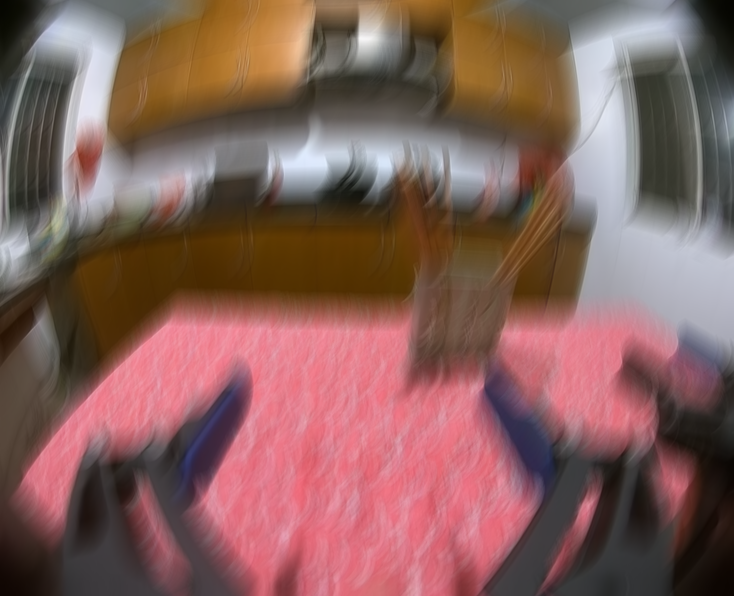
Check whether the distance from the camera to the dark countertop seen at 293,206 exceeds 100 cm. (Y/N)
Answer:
Y
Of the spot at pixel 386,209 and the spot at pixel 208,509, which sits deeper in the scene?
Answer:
spot at pixel 386,209
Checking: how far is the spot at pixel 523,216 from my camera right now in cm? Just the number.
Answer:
163
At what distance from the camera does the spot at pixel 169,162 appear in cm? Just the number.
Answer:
164
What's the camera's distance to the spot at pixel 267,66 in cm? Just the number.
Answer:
119
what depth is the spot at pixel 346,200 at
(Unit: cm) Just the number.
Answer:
162
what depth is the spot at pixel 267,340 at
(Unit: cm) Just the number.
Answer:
43
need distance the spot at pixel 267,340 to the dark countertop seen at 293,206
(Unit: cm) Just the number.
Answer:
121
